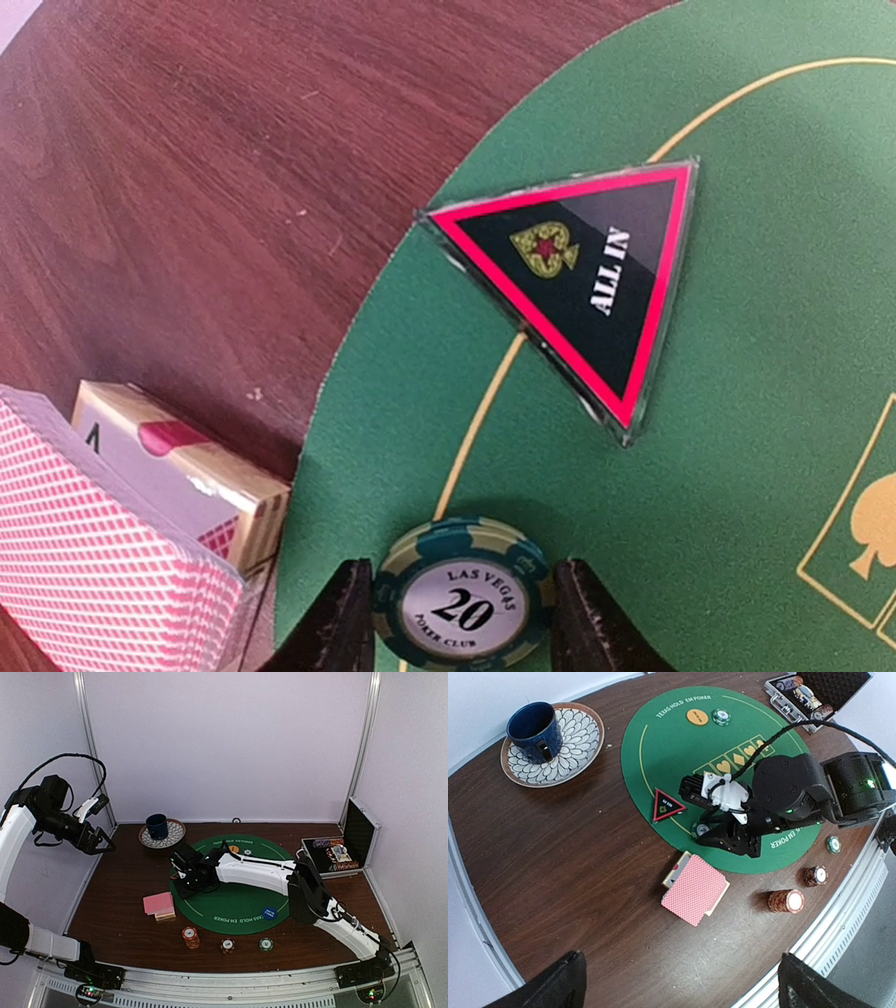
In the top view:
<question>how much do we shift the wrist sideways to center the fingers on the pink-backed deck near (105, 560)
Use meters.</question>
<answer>left: 0.077</answer>
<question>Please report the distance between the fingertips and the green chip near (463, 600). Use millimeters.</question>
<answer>3</answer>
